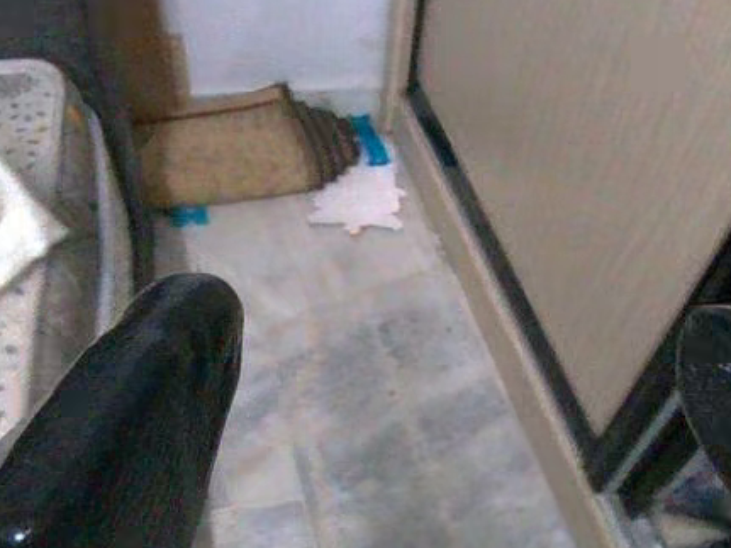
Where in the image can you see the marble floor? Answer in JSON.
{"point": [363, 402]}
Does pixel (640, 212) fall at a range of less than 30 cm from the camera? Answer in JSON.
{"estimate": false}
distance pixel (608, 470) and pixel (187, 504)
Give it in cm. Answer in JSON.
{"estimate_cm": 78.4}
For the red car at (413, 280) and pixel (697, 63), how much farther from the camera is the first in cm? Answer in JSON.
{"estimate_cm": null}
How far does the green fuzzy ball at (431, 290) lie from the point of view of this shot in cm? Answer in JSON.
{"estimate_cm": null}
